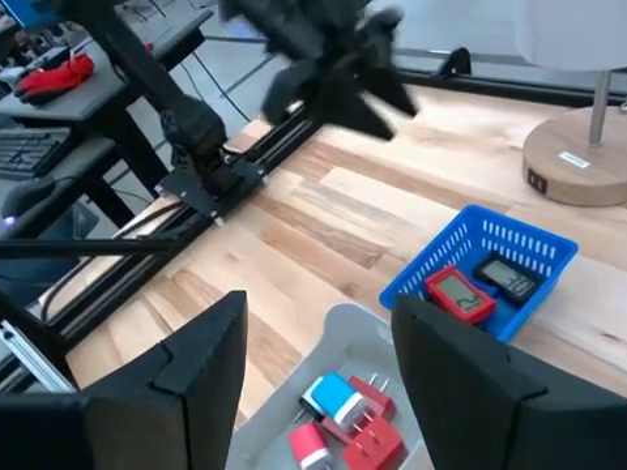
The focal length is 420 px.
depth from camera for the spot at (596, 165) Roughly 19.0 inches.
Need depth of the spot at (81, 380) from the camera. 22.1 inches from the camera.
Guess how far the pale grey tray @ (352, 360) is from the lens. Approximately 17.6 inches.
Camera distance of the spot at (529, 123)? I'd say 24.1 inches.
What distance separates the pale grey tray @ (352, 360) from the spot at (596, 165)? approx 13.4 inches
